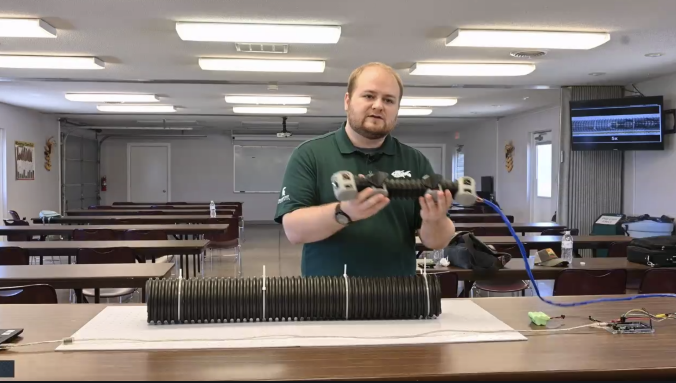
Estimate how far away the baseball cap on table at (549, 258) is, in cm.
360.5
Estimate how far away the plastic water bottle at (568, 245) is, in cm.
389.5
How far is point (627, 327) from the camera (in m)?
1.35
